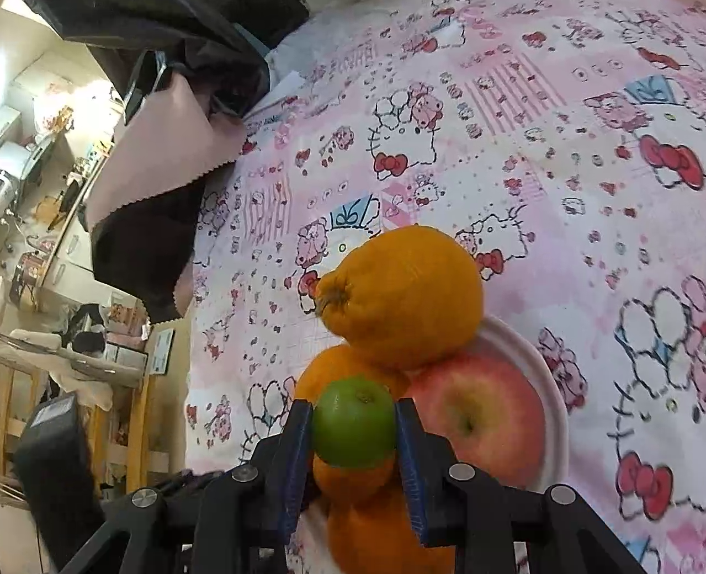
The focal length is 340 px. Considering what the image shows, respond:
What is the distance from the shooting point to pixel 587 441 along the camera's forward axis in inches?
5.76

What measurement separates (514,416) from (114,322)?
94.75 inches

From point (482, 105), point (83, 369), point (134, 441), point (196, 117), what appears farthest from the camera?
point (134, 441)

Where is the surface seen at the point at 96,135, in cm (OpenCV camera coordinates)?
(-224.5, -142.2, 215.5)

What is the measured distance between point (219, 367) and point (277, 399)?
0.117 metres

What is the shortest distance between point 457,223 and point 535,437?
178 millimetres

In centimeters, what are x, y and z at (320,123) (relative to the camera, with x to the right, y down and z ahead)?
(-4.5, -23.0, 43.8)

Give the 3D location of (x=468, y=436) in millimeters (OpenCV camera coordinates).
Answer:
(54, 67, 139)

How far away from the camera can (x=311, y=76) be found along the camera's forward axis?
0.600 meters

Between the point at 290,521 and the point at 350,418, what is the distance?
0.154 feet

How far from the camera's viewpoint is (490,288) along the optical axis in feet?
0.724

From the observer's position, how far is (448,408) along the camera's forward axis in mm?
149

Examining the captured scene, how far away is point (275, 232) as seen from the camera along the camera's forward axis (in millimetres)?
410

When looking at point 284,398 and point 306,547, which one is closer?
point 306,547

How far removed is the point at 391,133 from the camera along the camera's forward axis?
1.172ft

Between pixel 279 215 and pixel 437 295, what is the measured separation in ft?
1.021

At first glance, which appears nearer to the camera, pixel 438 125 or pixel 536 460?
pixel 536 460

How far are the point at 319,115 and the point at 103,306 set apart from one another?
7.577ft

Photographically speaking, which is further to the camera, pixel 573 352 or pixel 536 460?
pixel 573 352

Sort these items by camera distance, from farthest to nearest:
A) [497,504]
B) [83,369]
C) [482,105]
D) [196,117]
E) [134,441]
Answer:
[134,441], [83,369], [196,117], [482,105], [497,504]

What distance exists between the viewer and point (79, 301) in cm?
182.2

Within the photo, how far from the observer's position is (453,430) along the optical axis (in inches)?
5.63

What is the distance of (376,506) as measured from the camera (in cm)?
14.7
